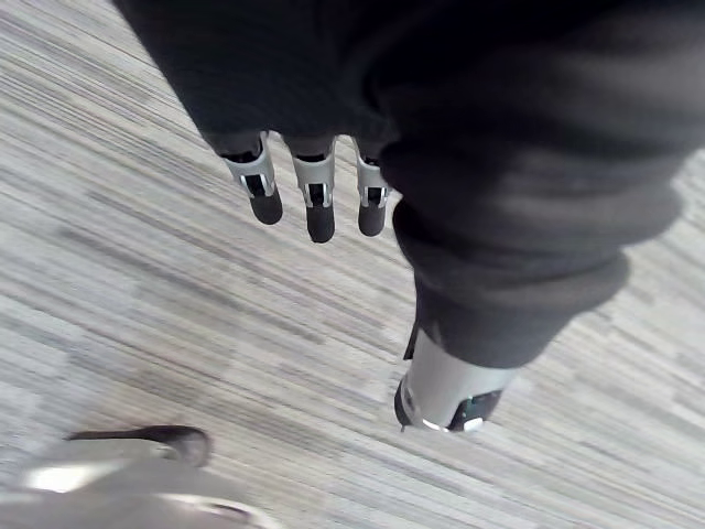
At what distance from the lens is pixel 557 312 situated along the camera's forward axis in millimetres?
72

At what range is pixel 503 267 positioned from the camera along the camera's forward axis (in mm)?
65

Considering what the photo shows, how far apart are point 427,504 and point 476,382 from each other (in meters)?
0.664

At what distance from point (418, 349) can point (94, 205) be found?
596 millimetres

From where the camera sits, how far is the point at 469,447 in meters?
0.656

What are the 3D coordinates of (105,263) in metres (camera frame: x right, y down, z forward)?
(-0.383, -0.018, 0.497)

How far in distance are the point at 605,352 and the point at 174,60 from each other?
993mm

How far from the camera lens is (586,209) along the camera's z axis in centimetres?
5.6

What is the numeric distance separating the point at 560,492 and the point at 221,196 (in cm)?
90.4

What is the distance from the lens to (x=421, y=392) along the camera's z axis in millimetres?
104

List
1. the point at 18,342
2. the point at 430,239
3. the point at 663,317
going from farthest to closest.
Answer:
the point at 663,317
the point at 18,342
the point at 430,239

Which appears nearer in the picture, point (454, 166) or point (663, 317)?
point (454, 166)

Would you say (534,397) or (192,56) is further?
(534,397)

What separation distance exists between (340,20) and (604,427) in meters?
0.999

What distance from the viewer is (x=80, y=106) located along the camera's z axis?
1.671ft

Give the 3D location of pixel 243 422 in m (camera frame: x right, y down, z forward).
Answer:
(-0.189, 0.237, 0.536)

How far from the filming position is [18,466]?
16.99 inches

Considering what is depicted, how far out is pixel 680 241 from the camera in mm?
980

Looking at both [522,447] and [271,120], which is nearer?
[271,120]

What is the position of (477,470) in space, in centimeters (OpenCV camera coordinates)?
(22.9, 38.3, 65.6)

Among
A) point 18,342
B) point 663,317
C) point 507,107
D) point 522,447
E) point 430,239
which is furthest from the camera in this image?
point 663,317

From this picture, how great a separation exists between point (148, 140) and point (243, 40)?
58.7cm

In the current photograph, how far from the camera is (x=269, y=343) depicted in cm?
56.0
